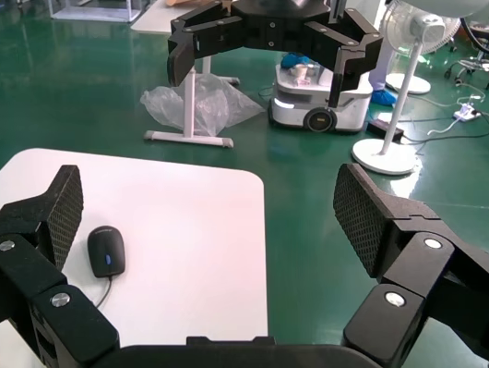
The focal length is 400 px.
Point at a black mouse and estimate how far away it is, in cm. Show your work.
Pixel: (105, 251)
Endpoints: (88, 252), (124, 252)
Size in pixels = 124 − 88 = 36 px
Real size ≈ 5.7 cm
Depth = focal length × real size ÷ size in pixels = 400 × 5.7 ÷ 36 = 63.3 cm
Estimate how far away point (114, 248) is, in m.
0.637
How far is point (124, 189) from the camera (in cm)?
84.6
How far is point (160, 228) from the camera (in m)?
0.749
